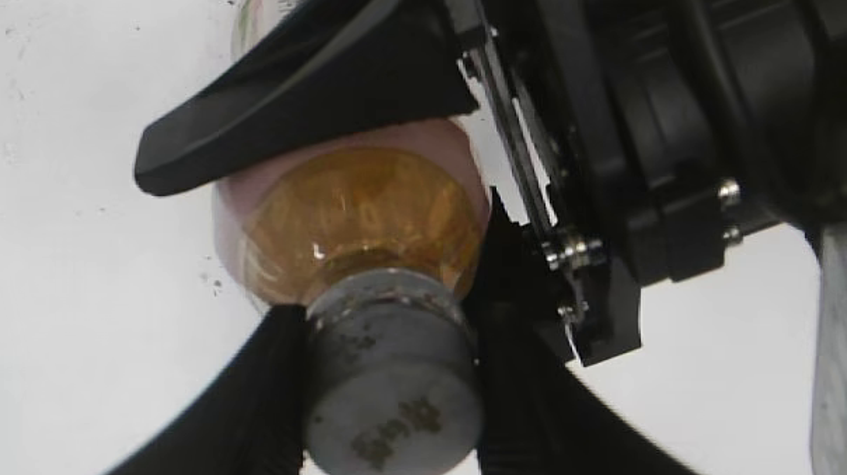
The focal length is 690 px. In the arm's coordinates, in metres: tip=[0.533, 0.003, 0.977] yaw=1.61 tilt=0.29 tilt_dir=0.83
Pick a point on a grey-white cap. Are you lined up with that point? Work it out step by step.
Grey-white cap: pixel (394, 400)
Spot straight below the gripper: (394, 362)
Gap right in the picture ≈ -0.004 m
Gap up in the picture ≈ 0.012 m (measured parallel to the ground, though from here the point appears below the landing spot)
Picture right, in the arm's axes = (cos(yaw), sin(yaw)) = (cos(1.61), sin(1.61)) = (-0.039, 0.999)
Picture up, in the arm's axes = (-sin(yaw), cos(yaw)) = (-0.999, -0.039)
Move = gap right * picture right + gap up * picture up = -0.004 * (-0.039, 0.999) + 0.012 * (-0.999, -0.039) = (-0.012, -0.004) m
Goal = tip + move = (0.533, 0.003) + (-0.012, -0.004) = (0.521, -0.001) m
Distance to move = sqrt((-0.012)^2 + (-0.004)^2) = 0.013 m
Lined up (within 0.02 m)? 0.013 < 0.02, so yes
